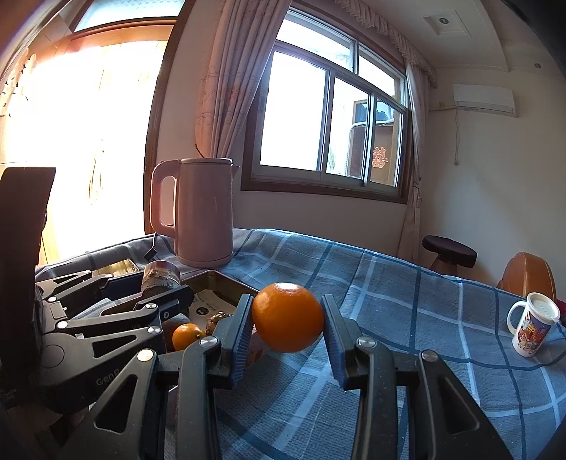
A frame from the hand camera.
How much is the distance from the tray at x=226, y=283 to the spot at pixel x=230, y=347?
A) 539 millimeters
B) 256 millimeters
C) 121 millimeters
B)
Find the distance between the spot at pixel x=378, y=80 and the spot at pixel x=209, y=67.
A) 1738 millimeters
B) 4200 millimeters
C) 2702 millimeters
A)
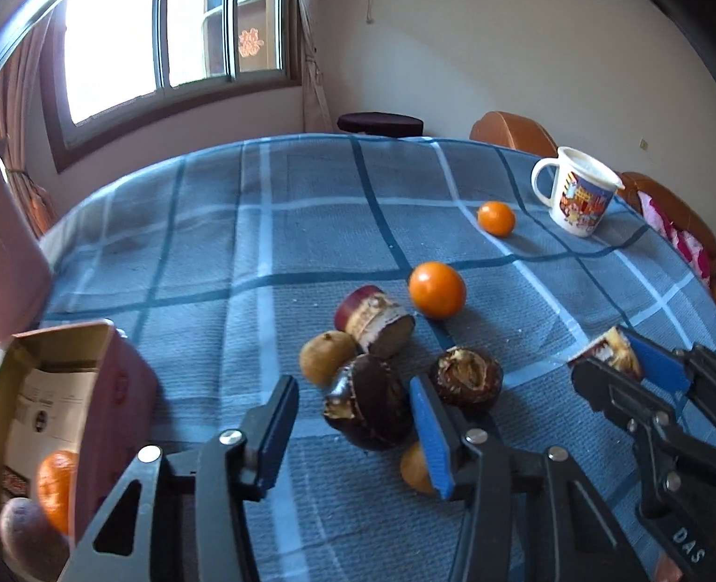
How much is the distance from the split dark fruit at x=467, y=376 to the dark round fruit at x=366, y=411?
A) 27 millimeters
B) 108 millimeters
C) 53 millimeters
C)
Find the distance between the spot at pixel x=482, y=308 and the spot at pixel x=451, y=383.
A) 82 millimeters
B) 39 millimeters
A)
